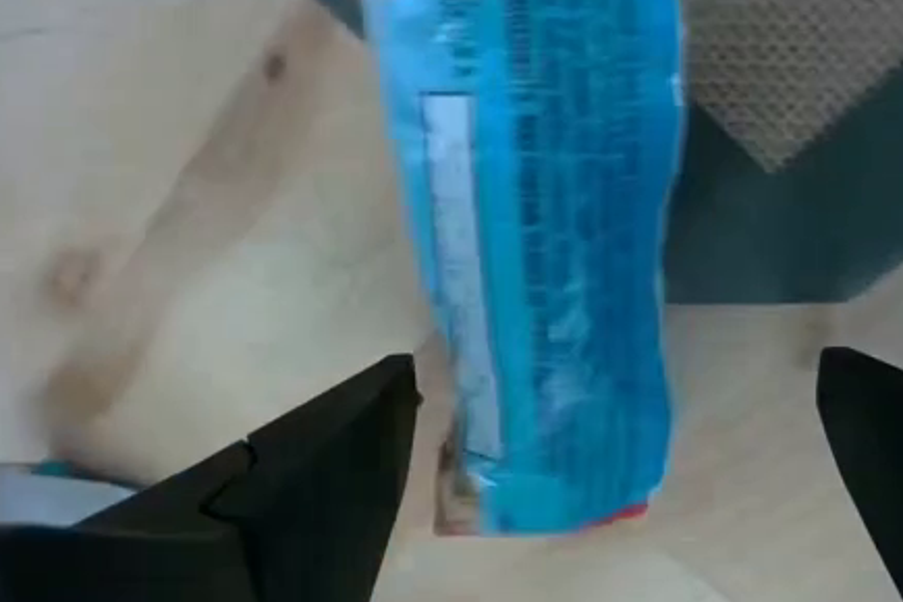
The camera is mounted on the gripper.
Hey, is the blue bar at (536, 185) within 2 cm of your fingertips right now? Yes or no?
no
